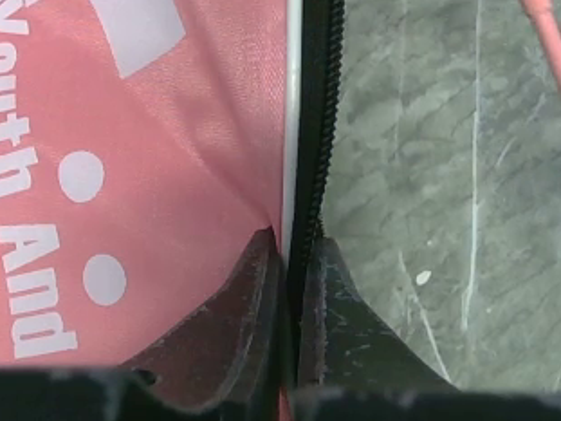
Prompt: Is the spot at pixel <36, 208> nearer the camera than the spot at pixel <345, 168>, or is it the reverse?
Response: The spot at pixel <36, 208>.

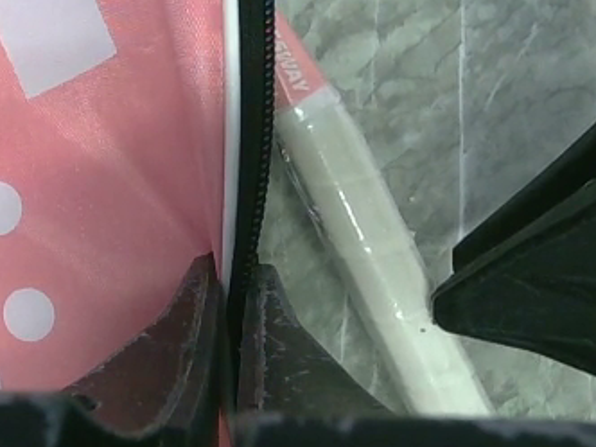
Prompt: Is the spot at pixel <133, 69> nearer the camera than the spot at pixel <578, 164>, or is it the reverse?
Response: The spot at pixel <133, 69>.

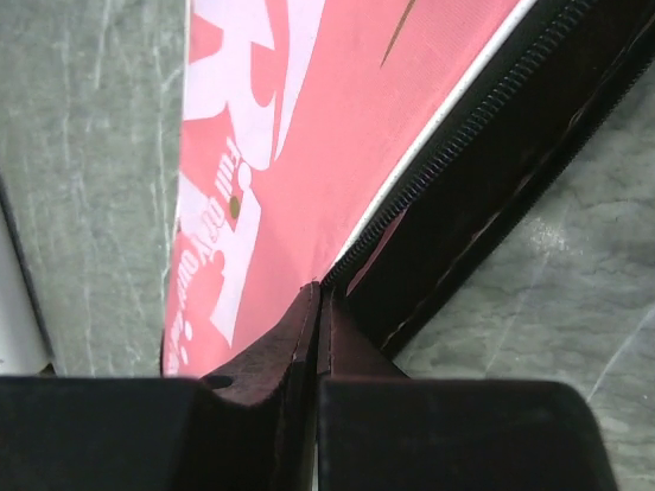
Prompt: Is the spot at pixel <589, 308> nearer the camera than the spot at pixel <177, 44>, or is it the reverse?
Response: The spot at pixel <589, 308>.

